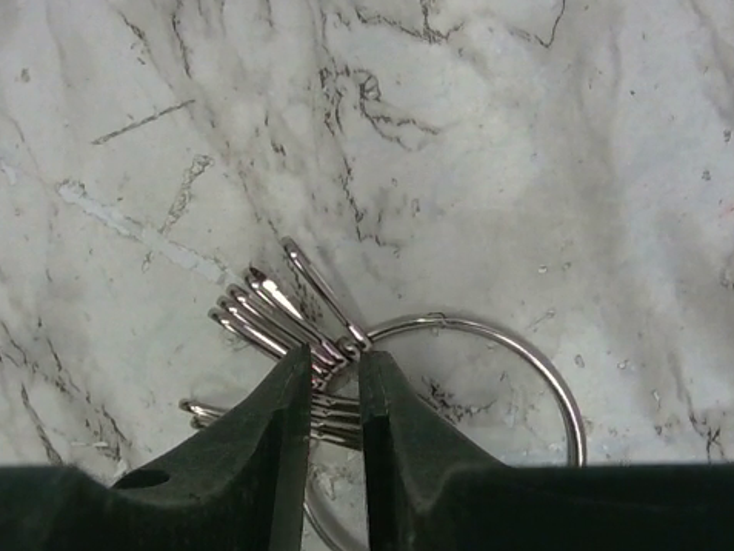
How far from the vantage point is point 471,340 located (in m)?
0.169

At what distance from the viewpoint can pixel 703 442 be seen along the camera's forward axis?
0.167 metres

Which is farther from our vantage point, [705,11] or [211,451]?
[705,11]

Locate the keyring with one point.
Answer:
[474, 327]

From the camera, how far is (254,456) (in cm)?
8.2

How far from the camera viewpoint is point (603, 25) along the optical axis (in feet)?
0.505

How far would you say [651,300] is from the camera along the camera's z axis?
6.40 inches

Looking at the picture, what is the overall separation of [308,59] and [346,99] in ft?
0.048

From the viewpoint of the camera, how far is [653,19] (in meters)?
0.153

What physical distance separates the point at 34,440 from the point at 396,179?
5.45 inches

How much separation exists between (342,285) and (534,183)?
0.193 feet

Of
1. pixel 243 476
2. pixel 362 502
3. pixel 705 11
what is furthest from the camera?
pixel 362 502

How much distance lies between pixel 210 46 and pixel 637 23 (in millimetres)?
112

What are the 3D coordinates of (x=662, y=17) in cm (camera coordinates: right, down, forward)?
(7.4, -6.5, 15.2)

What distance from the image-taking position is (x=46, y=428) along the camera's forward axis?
186 millimetres

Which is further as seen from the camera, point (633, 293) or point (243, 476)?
point (633, 293)

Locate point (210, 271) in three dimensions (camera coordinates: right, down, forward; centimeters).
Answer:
(-4.5, -0.1, 17.4)

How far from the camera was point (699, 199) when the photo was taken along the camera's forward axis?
15.8 cm
